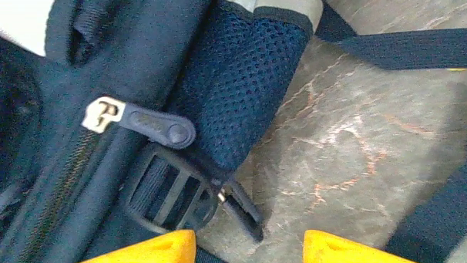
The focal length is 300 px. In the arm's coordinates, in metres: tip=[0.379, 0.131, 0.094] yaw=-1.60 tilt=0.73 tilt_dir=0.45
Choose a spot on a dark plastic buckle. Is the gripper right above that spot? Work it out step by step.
Dark plastic buckle: at (173, 196)
Where the gripper would land: (304, 220)
Gap right in the image ≈ -0.040 m
Gap up in the image ≈ 0.014 m
Image right, in the arm's axes = (cos(yaw), sin(yaw)) = (cos(-1.60), sin(-1.60)) = (-0.029, -1.000)
Image up, in the arm's axes = (-sin(yaw), cos(yaw)) = (1.000, -0.029)
Move = gap right · image right + gap up · image up = -0.040 · (-0.029, -1.000) + 0.014 · (1.000, -0.029) = (0.015, 0.040) m
Goal = tip + move = (0.379, 0.131) + (0.015, 0.040) = (0.394, 0.171) m
Distance to move = √(0.015² + 0.040²) = 0.043 m
Lined up (within 0.02 m)? 0.043 ≥ 0.02, so no
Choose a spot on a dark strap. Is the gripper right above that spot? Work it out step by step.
Dark strap: at (401, 49)
Where the gripper would land: (304, 220)
Gap right in the image ≈ 0.054 m
Gap up in the image ≈ 0.086 m
Image right, in the arm's axes = (cos(yaw), sin(yaw)) = (cos(-1.60), sin(-1.60)) = (-0.029, -1.000)
Image up, in the arm's axes = (-sin(yaw), cos(yaw)) = (1.000, -0.029)
Move = gap right · image right + gap up · image up = 0.054 · (-0.029, -1.000) + 0.086 · (1.000, -0.029) = (0.084, -0.056) m
Goal = tip + move = (0.379, 0.131) + (0.084, -0.056) = (0.463, 0.075) m
Distance to move = √(0.084² + (-0.056)²) = 0.101 m
Lined up (within 0.02 m)? 0.101 ≥ 0.02, so no
